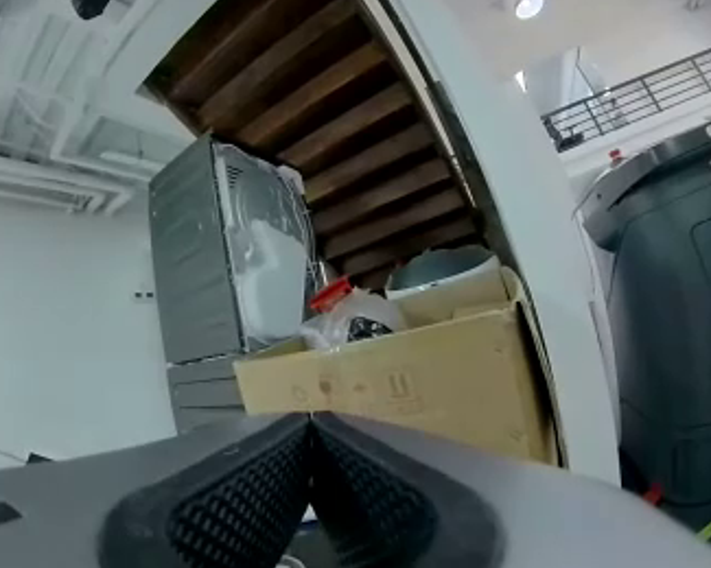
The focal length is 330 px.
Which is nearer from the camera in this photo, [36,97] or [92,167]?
[36,97]

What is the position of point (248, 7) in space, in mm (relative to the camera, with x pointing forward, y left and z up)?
(1242, 501, 1356)

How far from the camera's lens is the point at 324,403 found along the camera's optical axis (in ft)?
1.703

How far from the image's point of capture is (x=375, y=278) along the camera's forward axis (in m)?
2.768

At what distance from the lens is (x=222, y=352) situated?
104.9 centimetres

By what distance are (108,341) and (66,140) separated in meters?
1.599

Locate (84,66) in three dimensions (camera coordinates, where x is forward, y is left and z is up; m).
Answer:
(1.301, 1.564, 1.254)

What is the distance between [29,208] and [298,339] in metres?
2.753

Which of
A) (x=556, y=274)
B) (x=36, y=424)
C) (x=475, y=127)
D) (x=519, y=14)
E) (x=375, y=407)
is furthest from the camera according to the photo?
(x=519, y=14)

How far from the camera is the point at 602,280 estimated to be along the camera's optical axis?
0.812 meters

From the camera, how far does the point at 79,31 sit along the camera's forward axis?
1.092 metres

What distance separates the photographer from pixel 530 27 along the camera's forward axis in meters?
4.050

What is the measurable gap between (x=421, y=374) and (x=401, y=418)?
75mm

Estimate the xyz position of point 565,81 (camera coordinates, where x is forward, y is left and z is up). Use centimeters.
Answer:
(489.3, -391.3, 355.4)

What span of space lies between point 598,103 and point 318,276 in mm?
6273

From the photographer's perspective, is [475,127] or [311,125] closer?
[475,127]

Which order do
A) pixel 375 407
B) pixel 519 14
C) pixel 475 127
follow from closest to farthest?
pixel 375 407
pixel 475 127
pixel 519 14

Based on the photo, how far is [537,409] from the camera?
41.0cm

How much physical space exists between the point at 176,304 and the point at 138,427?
189.7 centimetres

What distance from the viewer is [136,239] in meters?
2.654

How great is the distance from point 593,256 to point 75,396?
312.4 cm

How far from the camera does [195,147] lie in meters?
1.133
